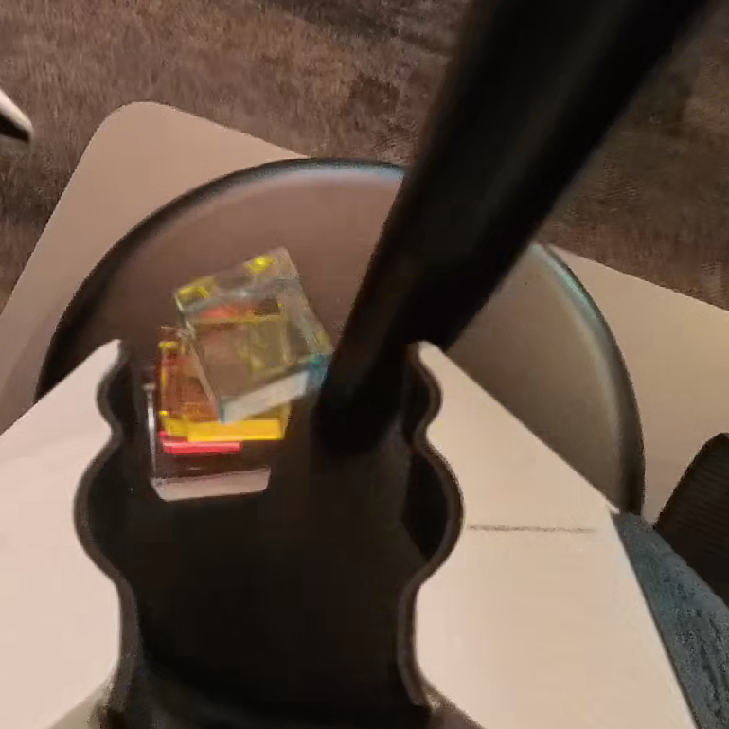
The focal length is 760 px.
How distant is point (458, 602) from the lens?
0.266ft

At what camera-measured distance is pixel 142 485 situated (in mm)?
265

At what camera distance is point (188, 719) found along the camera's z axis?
26.7 cm

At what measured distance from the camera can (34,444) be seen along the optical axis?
0.327ft

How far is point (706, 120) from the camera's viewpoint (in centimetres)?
131.5

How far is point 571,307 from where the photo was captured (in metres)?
0.32

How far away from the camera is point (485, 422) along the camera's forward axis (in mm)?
112

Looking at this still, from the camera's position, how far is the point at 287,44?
122.7 centimetres

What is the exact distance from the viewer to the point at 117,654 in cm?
7.1
